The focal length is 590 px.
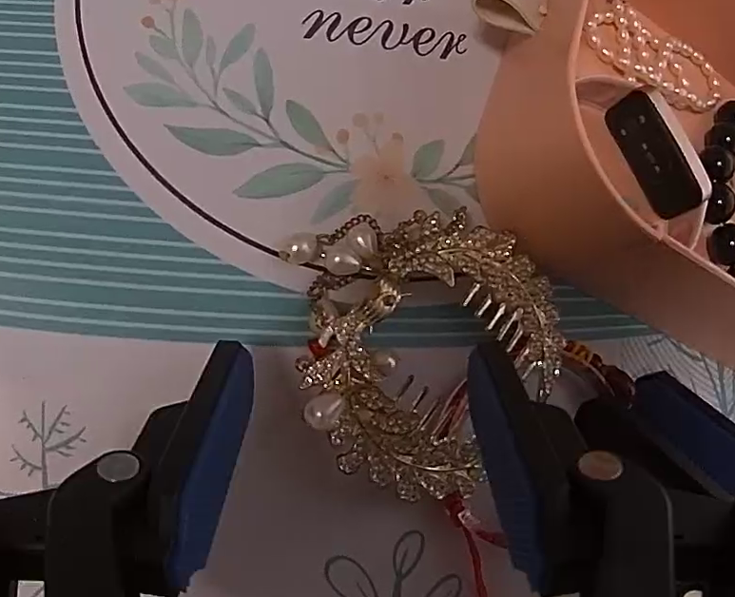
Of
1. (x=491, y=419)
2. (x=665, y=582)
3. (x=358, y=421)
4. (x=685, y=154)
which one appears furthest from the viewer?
(x=685, y=154)

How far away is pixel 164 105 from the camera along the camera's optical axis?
141mm

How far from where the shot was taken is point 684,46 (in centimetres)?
19.9

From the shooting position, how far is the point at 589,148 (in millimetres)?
117

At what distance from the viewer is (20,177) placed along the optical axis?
0.127 m

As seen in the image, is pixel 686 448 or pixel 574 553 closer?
pixel 574 553

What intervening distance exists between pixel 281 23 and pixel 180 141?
0.047 metres

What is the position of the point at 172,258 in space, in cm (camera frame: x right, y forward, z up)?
(-4.7, 13.7, 0.9)

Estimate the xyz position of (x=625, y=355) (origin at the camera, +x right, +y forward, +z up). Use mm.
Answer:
(81, 172, -20)

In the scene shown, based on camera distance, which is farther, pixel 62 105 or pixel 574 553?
pixel 62 105

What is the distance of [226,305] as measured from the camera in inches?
5.48

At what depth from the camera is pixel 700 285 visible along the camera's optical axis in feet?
0.445

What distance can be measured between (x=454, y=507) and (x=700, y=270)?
86 mm

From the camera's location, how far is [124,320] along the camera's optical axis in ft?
0.430

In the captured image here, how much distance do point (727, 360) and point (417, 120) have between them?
0.138 meters

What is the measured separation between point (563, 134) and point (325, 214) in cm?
6.3

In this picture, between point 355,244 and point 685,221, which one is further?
point 685,221

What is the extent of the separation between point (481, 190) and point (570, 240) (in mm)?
32

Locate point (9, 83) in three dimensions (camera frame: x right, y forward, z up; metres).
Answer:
(-0.097, 0.128, 0.054)

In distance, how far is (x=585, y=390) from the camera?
0.163 meters

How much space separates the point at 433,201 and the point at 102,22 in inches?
4.20

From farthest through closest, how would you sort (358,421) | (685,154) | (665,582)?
1. (685,154)
2. (358,421)
3. (665,582)

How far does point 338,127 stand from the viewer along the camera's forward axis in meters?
0.154
